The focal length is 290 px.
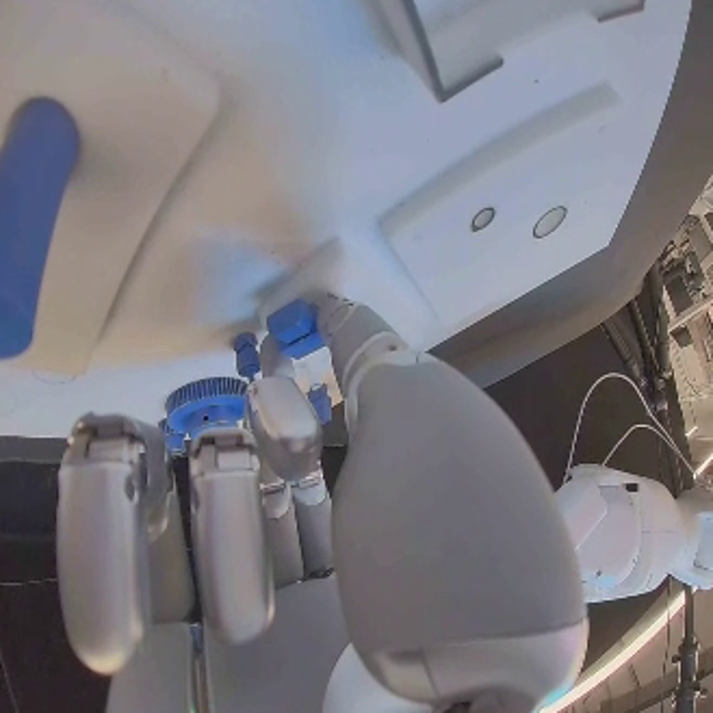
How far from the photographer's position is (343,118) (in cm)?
7.8

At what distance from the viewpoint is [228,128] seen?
0.07m

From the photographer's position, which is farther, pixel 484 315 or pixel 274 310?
pixel 484 315

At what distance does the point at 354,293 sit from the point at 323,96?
0.09 m

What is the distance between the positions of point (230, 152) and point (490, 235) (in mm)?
118

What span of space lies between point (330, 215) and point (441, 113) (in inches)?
1.94

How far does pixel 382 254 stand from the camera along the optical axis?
5.30 inches

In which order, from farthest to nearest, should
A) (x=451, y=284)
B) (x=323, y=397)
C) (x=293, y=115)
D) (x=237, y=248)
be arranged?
(x=323, y=397) → (x=451, y=284) → (x=237, y=248) → (x=293, y=115)

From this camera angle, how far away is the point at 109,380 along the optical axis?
0.12 meters

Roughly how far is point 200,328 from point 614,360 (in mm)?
755

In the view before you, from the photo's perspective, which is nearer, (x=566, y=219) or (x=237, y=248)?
(x=237, y=248)

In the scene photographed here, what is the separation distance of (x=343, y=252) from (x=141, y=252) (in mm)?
79

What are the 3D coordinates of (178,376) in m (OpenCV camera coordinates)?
(-0.103, 0.007, 0.152)

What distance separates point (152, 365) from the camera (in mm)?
133

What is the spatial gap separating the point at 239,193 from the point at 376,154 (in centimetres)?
4.6

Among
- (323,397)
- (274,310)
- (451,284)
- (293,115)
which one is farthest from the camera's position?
(323,397)

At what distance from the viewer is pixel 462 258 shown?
145 mm

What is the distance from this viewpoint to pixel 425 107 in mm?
81

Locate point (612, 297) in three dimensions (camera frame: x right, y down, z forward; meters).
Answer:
(0.403, -0.088, 0.360)

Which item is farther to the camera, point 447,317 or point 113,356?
point 447,317

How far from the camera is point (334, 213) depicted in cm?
10.7

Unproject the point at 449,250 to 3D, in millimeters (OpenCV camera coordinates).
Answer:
(45, -42, 136)

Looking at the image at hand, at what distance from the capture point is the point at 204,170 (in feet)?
0.24
